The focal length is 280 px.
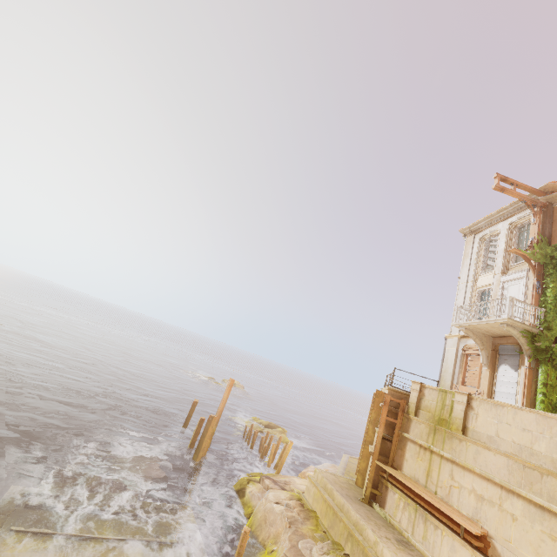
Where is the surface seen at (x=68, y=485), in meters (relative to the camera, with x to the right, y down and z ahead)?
(-8.93, 8.78, 11.84)

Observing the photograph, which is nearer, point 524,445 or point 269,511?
point 524,445

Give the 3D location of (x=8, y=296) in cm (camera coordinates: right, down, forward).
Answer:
(-7593, 501, 7825)

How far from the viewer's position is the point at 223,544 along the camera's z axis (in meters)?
12.5

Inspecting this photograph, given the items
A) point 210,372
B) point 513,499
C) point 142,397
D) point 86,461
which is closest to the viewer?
point 513,499

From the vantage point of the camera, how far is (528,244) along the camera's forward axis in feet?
48.4

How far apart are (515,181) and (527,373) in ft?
33.7

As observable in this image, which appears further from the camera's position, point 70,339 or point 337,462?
point 70,339

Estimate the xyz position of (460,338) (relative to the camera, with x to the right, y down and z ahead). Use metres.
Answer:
(11.85, 3.87, 18.09)

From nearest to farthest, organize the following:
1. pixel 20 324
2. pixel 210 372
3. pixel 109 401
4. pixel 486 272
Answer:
pixel 486 272 → pixel 109 401 → pixel 20 324 → pixel 210 372

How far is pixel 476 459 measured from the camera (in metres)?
9.59

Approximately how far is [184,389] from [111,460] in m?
26.9

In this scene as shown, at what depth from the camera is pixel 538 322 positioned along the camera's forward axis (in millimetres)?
13344

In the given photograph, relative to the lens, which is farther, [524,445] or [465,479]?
[465,479]

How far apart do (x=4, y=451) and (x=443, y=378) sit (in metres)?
24.4

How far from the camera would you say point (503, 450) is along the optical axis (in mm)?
9078

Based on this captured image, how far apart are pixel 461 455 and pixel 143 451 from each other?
18260 mm

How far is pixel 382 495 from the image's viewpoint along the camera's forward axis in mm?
12227

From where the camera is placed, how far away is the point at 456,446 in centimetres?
1038

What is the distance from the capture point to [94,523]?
10.1 m

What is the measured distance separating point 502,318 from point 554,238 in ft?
18.2

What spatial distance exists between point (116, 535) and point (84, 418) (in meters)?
13.2

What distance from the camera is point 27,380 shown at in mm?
23125
